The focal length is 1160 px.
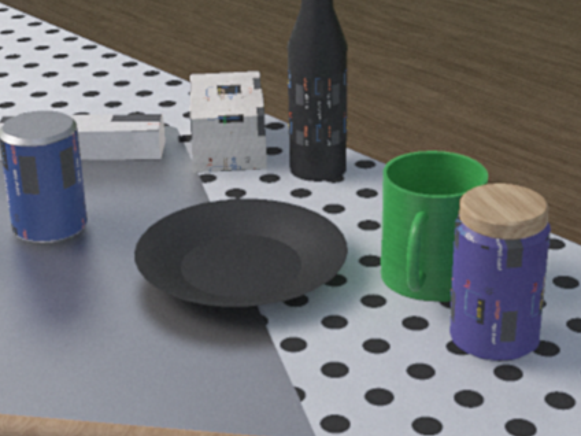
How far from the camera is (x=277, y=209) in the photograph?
1.110 meters

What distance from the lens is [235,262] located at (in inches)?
41.38

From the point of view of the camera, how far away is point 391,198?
0.976 meters

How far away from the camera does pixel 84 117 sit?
1.267 m

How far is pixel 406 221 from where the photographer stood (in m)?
0.971

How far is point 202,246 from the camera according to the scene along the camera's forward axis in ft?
3.536

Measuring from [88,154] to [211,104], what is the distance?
0.486 ft

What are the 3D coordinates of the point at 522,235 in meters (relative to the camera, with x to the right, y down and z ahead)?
(0.170, 0.012, 0.867)

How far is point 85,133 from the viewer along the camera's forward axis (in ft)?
4.056

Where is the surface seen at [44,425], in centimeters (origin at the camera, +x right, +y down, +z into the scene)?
(-17.4, 14.7, 81.6)

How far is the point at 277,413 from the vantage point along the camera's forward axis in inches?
34.17

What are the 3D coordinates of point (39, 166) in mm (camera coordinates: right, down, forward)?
(-230, -47, 1049)

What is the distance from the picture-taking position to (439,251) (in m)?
0.975
